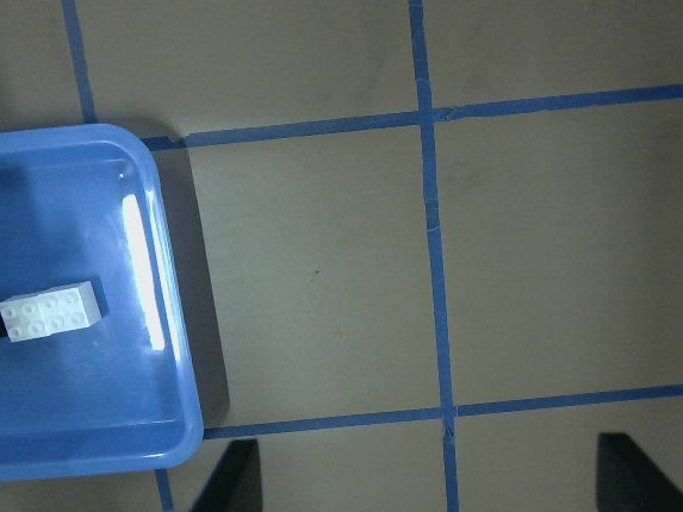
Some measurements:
forward reach from fingertips to the white block @ [62, 308] ... 9.9 in
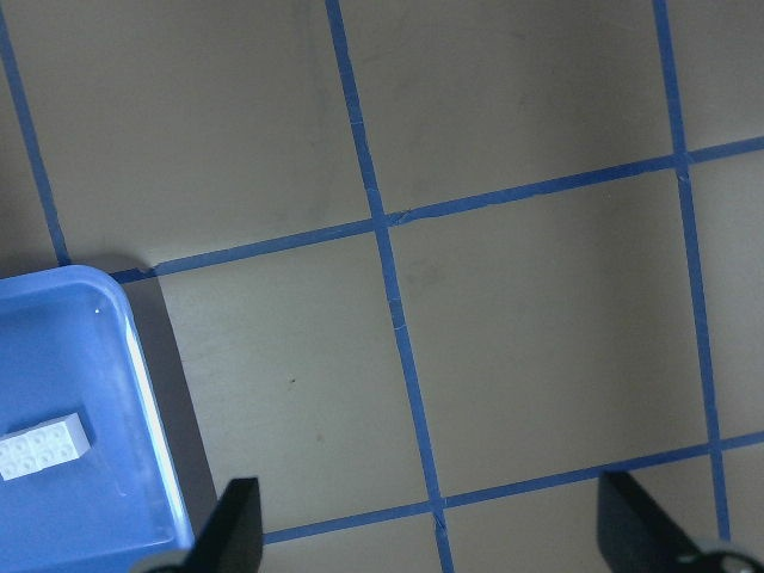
forward reach from fingertips to the white block ... 10.1 in
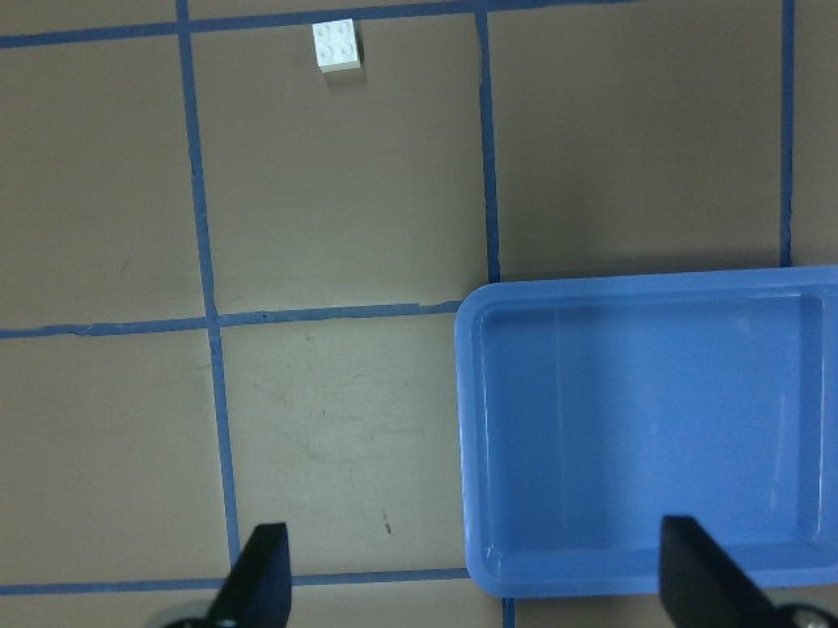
forward reach from fingertips to the white block ... 13.3 in
